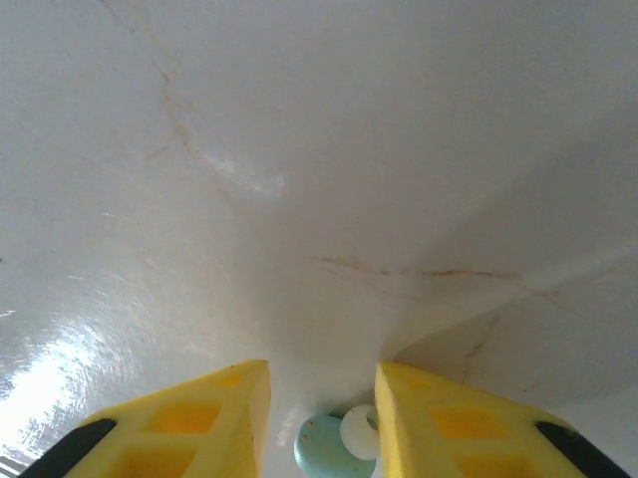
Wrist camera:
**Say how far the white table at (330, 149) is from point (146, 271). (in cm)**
About 6.0 cm

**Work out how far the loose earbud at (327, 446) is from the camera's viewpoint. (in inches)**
About 3.9 in

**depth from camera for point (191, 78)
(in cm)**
About 6.8 cm

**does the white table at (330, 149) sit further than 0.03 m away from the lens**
Yes

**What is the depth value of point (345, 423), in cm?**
About 9.8 cm

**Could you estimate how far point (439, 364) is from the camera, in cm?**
About 8.5 cm

